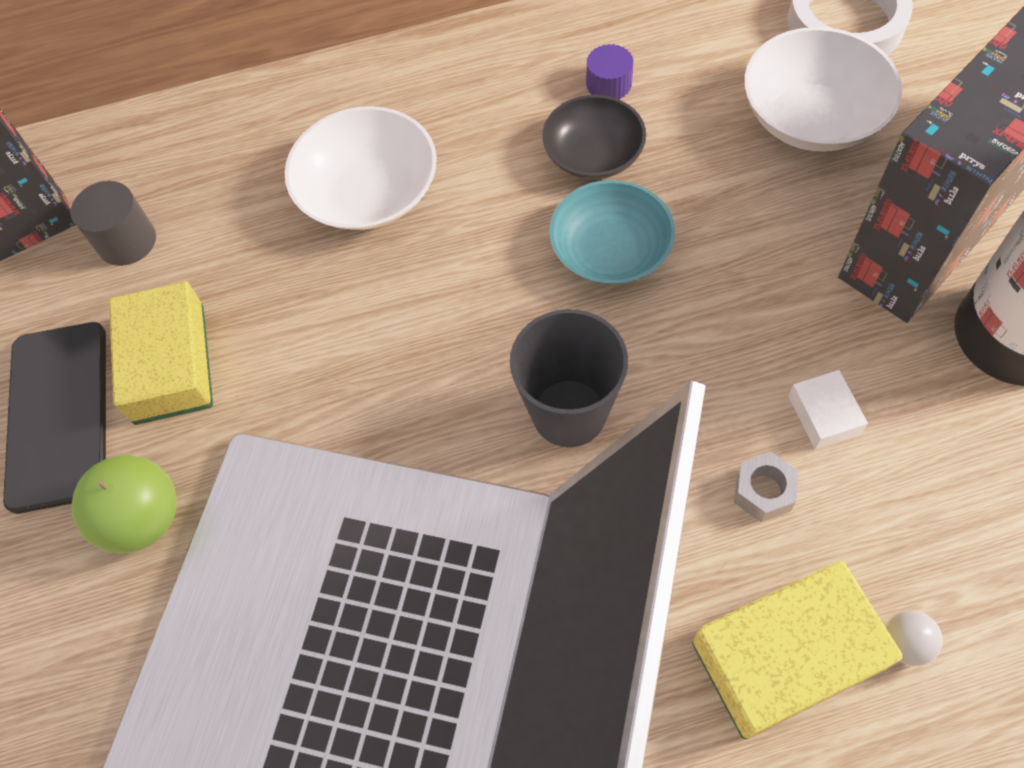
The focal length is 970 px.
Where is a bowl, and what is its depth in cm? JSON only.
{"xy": [612, 232], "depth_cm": 77.7}
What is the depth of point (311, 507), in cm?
67.8
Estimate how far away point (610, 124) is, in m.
0.82
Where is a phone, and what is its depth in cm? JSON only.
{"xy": [54, 415], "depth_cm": 72.6}
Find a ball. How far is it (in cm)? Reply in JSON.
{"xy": [915, 637], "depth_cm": 59.5}
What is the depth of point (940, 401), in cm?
70.0
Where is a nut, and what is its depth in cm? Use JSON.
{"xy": [774, 472], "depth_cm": 67.0}
